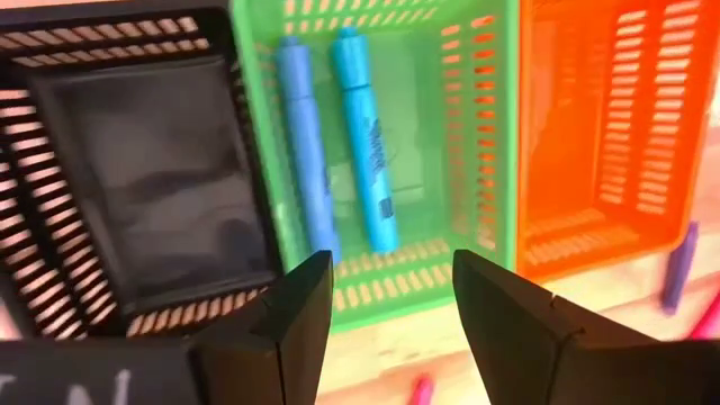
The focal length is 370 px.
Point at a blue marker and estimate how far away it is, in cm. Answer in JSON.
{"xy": [351, 57], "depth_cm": 17.6}
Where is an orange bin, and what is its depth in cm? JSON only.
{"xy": [619, 61], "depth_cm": 22.2}
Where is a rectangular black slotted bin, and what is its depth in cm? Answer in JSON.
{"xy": [138, 246], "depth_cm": 19.5}
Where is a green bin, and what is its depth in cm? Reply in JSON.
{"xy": [443, 41], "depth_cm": 19.3}
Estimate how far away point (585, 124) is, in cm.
24.0
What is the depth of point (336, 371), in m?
0.26
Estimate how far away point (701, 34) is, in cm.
18.5
